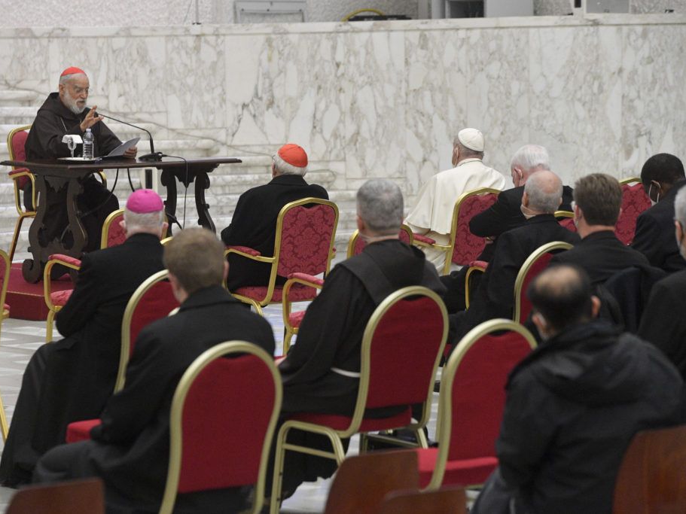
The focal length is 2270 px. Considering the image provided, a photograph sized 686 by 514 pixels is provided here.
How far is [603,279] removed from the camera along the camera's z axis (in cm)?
724

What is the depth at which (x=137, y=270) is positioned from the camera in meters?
7.60

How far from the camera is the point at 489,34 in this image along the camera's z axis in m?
21.8

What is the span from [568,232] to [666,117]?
13.7 meters

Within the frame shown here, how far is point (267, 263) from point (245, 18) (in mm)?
14892

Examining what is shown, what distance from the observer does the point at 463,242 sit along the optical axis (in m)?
12.3

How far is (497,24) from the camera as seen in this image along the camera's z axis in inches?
855

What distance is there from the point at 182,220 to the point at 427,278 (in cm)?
1267

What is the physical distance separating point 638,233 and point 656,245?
0.43 feet

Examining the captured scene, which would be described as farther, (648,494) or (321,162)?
(321,162)

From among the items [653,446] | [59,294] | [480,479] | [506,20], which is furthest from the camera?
[506,20]

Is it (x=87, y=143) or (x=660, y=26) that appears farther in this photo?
(x=660, y=26)

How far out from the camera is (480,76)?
21934 mm

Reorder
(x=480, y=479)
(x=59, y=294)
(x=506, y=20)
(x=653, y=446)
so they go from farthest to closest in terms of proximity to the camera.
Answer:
(x=506, y=20)
(x=59, y=294)
(x=480, y=479)
(x=653, y=446)

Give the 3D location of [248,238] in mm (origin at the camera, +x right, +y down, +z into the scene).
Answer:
(-494, -98, 11798)

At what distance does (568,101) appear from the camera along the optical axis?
72.0 ft

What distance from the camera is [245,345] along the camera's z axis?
5344 mm

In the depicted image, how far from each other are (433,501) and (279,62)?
57.1 feet

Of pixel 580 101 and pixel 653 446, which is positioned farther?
pixel 580 101

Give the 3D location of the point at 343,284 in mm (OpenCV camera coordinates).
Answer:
(2, 86, 7020)

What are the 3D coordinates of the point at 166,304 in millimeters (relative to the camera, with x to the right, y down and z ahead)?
(-576, 155, 7400)

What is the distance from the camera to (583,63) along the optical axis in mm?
21822

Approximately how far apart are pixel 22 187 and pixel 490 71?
695cm
